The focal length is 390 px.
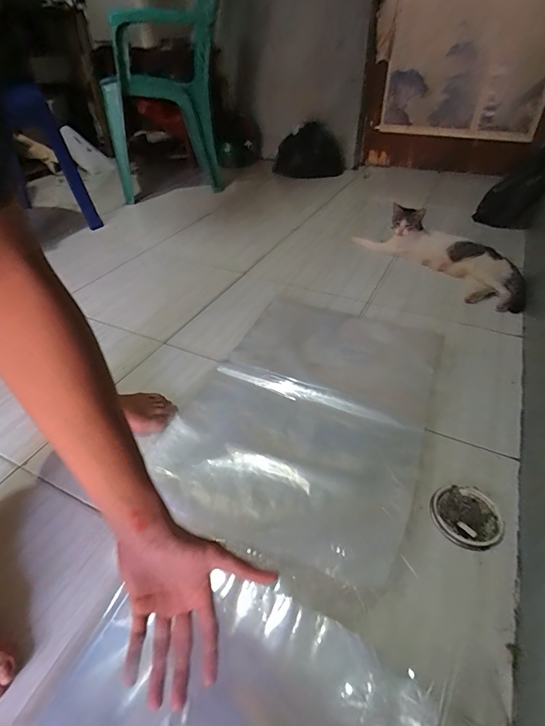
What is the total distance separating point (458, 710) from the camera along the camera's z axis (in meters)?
0.43

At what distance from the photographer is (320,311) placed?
3.513 ft

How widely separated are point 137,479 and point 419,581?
406 mm

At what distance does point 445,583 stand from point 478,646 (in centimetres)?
7.1

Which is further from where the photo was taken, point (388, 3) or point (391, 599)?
point (388, 3)

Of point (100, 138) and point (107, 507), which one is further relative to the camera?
point (100, 138)

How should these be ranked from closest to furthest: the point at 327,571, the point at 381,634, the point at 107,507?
the point at 107,507
the point at 381,634
the point at 327,571

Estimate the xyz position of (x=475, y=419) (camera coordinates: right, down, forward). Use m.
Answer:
(0.375, 0.105, 0.717)

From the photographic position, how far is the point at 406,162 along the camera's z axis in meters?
2.04

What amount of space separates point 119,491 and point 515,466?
0.64 meters

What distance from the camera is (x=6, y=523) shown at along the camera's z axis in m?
0.62

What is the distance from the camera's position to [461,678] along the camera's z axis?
0.44 metres

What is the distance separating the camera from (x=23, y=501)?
64.4 centimetres

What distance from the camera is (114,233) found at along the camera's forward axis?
1672mm

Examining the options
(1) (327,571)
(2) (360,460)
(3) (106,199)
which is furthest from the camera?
(3) (106,199)

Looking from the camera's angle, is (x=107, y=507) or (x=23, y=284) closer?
(x=23, y=284)

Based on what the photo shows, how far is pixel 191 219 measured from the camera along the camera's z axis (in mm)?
1690

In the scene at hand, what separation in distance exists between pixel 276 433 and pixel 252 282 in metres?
0.69

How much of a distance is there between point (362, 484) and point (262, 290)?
2.505 feet

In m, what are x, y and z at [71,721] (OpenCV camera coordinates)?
(-0.212, 0.378, 0.408)

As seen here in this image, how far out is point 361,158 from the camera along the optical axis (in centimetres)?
201.2

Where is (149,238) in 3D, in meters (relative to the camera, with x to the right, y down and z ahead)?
(-0.519, -0.526, 1.635)

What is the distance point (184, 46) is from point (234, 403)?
1804 mm
